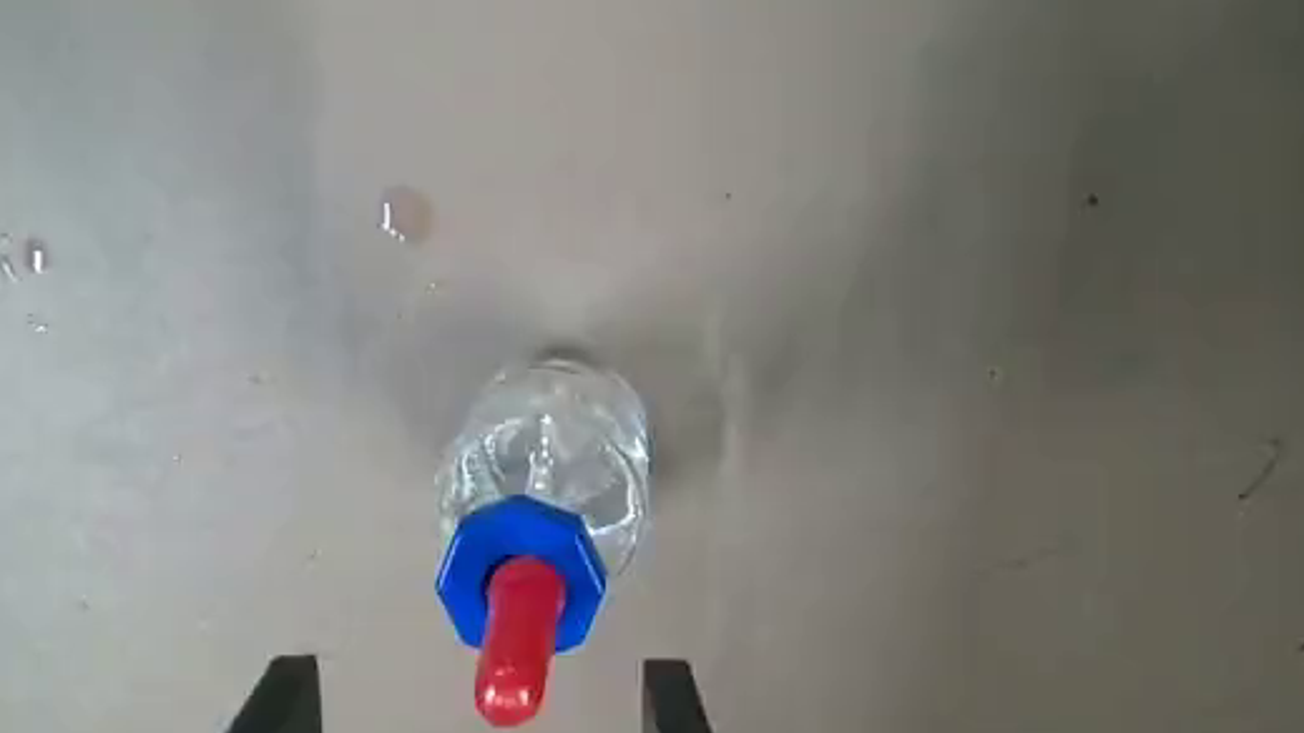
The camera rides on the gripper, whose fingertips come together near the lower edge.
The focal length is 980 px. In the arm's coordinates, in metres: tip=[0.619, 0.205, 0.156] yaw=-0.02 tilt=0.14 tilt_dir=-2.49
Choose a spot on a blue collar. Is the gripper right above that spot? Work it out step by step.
Blue collar: pixel (548, 528)
Going straight down, the gripper lands at: (510, 616)
Error right in the image ≈ 0.006 m
Error up in the image ≈ 0.009 m
Image right, in the arm's axes = (cos(yaw), sin(yaw)) = (cos(-0.02), sin(-0.02)) = (1.000, -0.020)
Image up, in the arm's axes = (-sin(yaw), cos(yaw)) = (0.020, 1.000)
Move = error right × image right + error up × image up = 0.006 × (1.000, -0.020) + 0.009 × (0.020, 1.000) = (0.006, 0.009) m
Goal = tip + move = (0.619, 0.205) + (0.006, 0.009) = (0.625, 0.214) m
Distance to move = √(0.006² + 0.009²) = 0.011 m
Lined up (within 0.02 m)? 0.011 < 0.02, so yes
